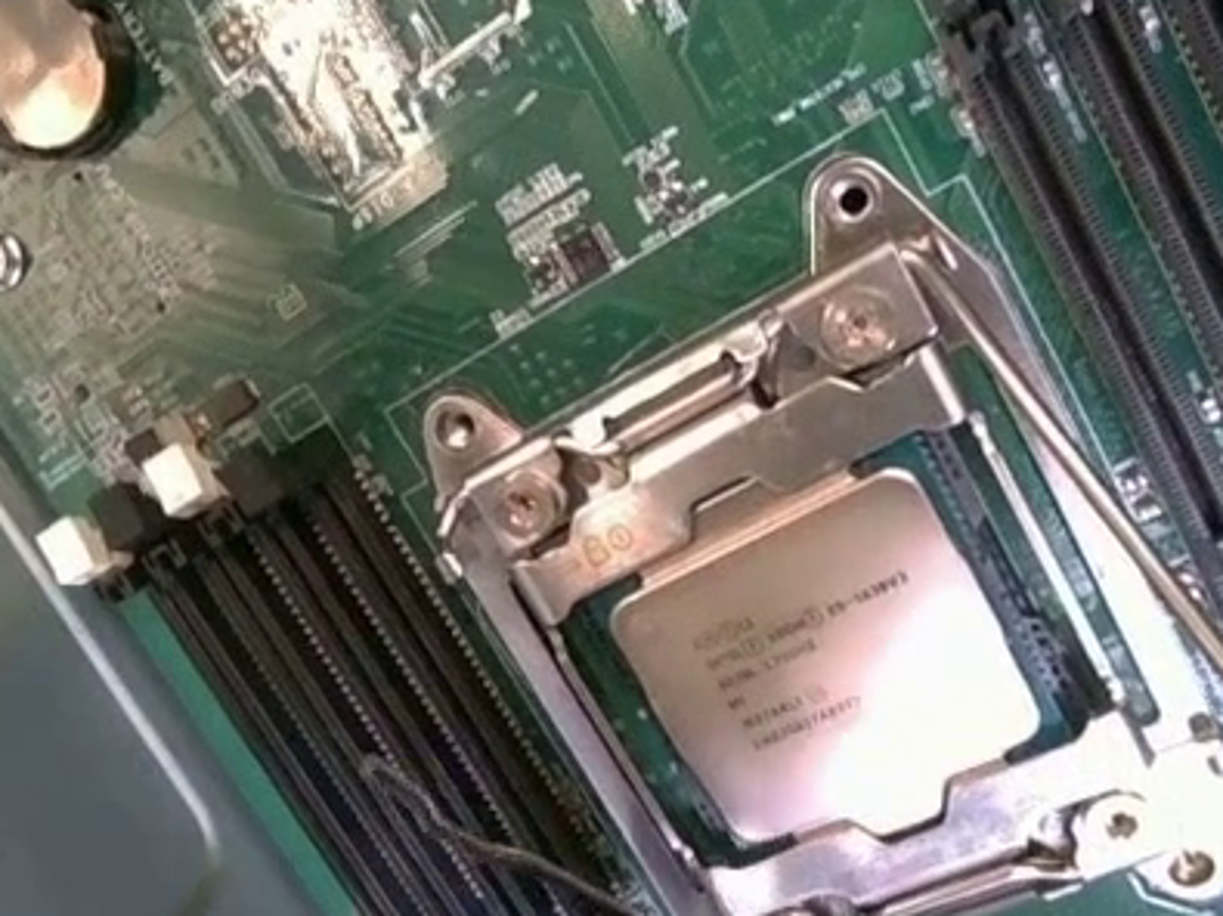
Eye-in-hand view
Suppose the image were accidentally flipped left-to-right. On which side of centre would the cpu then be, right or left?
A: left B: right

A

With the camera held level facing south, which way from centre lies the cpu, east or west?
A: east B: west

B

